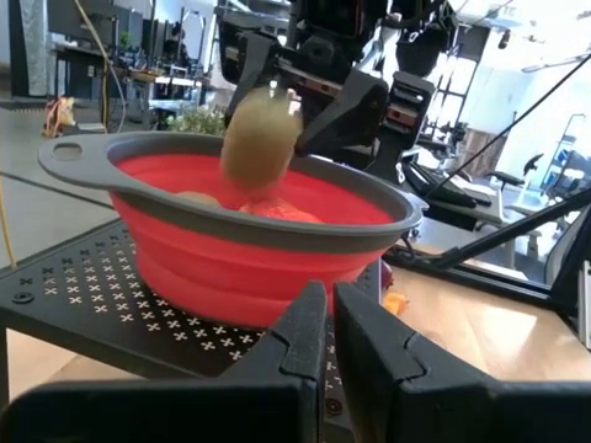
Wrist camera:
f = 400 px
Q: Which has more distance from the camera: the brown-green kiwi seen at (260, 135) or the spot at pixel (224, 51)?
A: My answer is the spot at pixel (224, 51).
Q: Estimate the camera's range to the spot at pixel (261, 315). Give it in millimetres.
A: Its depth is about 209 mm.
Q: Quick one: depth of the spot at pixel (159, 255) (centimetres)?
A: The depth is 19.8 cm.
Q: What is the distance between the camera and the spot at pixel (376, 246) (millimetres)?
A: The spot at pixel (376, 246) sits about 193 mm away.
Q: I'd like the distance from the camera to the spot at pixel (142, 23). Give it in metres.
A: 4.402 m from the camera.
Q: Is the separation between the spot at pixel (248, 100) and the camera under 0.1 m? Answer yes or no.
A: No
